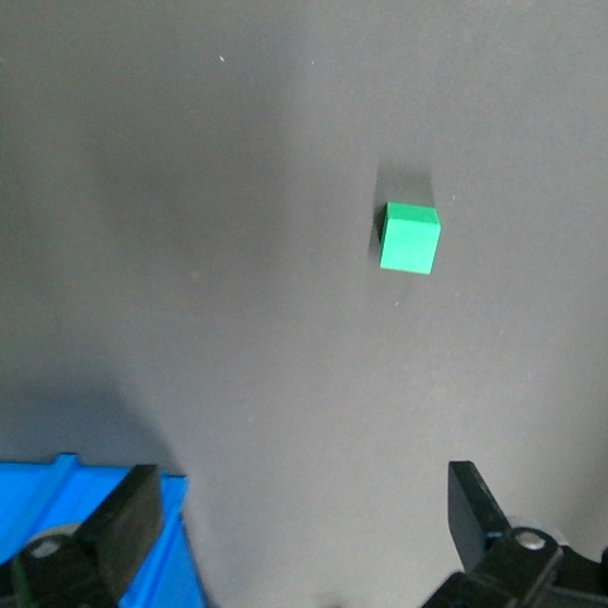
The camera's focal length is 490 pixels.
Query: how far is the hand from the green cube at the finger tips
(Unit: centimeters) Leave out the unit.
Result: 20.3
